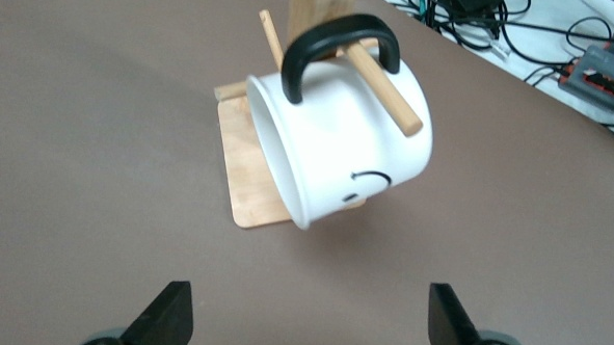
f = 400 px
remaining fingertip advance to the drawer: not visible
